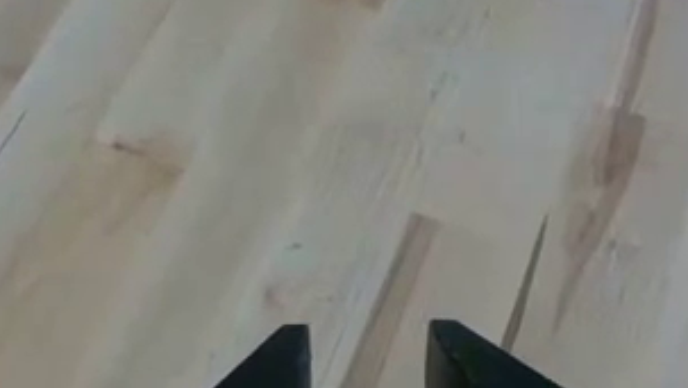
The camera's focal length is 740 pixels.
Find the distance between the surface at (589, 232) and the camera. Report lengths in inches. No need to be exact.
About 10 in.

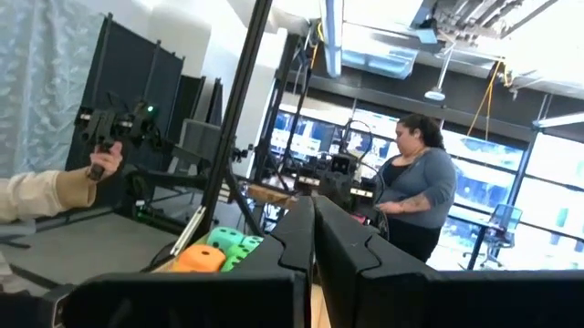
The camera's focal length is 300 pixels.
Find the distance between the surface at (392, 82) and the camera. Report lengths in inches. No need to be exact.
About 187 in.

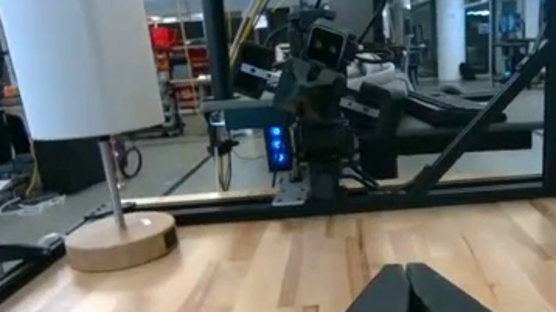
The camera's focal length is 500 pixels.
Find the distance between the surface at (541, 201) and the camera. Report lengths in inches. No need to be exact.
About 28 in.

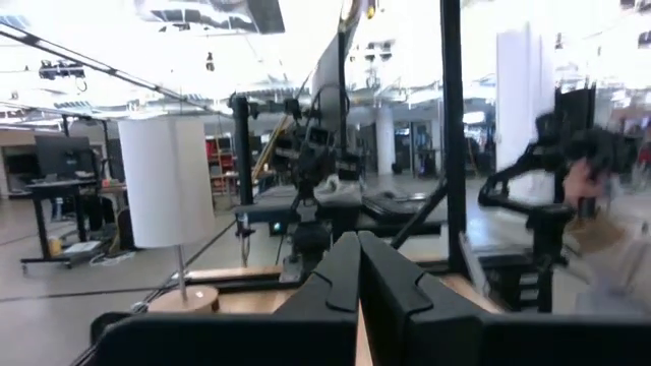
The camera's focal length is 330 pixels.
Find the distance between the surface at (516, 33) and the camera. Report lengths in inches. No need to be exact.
About 149 in.

